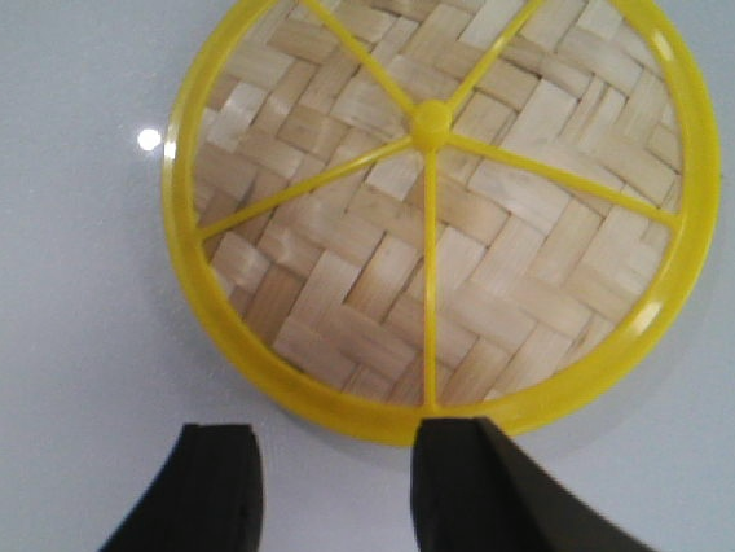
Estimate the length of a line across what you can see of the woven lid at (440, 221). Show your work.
Actual span ≈ 21.2 cm
Edges: (167, 221), (713, 221)
Span in the image = 713 - 167 = 546 px
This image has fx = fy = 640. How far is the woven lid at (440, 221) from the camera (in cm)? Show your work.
Depth = focal length × actual span / span in the image = 640 × 21.2 / 546 = 24.8 cm
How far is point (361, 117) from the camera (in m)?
0.243
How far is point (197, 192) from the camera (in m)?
0.260
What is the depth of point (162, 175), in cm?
26.7
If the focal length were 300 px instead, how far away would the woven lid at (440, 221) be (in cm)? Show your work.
Depth = focal length × actual span / span in the image = 300 × 21.2 / 546 = 11.6 cm
